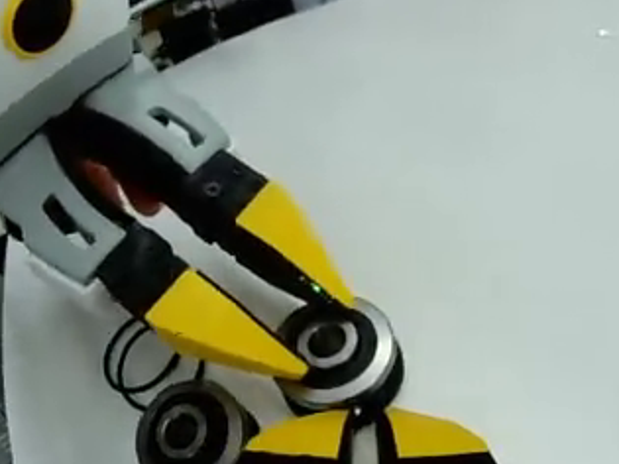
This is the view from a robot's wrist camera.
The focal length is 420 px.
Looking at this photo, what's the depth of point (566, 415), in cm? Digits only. 10.3
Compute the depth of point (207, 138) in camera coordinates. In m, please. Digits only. 0.142
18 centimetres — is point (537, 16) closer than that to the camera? nope
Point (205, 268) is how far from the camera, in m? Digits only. 0.206
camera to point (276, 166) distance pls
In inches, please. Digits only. 10.1
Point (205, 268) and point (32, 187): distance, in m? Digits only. 0.104
